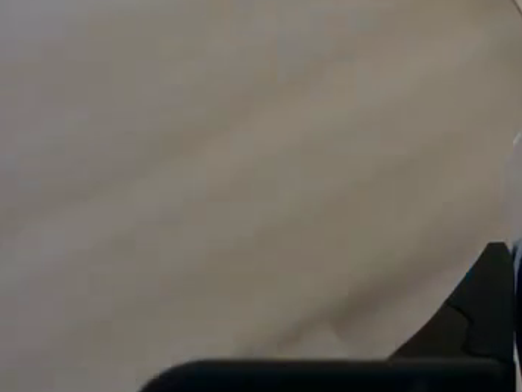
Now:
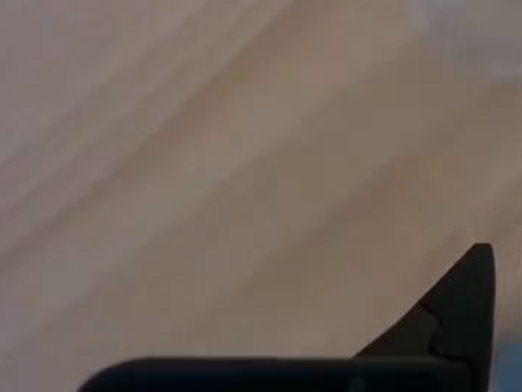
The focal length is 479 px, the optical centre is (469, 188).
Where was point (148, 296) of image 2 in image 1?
[133, 258]
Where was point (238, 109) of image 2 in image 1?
[238, 129]
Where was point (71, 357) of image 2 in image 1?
[55, 297]
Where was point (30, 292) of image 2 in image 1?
[38, 239]
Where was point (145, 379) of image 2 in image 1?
on the gripper
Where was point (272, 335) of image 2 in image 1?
[226, 304]
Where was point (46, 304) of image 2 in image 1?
[48, 251]
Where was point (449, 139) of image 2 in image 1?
[391, 176]
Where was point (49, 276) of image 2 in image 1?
[57, 229]
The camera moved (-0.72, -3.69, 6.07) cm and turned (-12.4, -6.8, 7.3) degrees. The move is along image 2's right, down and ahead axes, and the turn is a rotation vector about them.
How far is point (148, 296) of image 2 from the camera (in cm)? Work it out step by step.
Match in image 1: (133, 258)
Lens distortion: small
Without the rotation = (133, 258) rotated by (12.4, 6.8, -7.3) degrees = (220, 188)
Parallax in y = 188 - 296 = -108 px
Pixels from centre = 188 - 188 = 0 px
Depth = (focal length * move down - pixels from centre * move ahead) / parallax = (479 * (-3.69) - 0 * 6.07) / (-108) = (-1767.51 - 0) / (-108) = -1767.51 / (-108) = 16.4 cm
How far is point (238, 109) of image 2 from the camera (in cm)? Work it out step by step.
Match in image 1: (238, 129)
Lens distortion: small
Without the rotation = (238, 129) rotated by (12.4, 6.8, -7.3) degrees = (284, 52)
Parallax in y = 52 - 109 = -57 px
Pixels from centre = 52 - 188 = -136 px
Depth = (focal length * move down - pixels from centre * move ahead) / parallax = (479 * (-3.69) - (-136) * 6.07) / (-57) = (-1767.51 - (-825.52)) / (-57) = -941.99 / (-57) = 16.5 cm
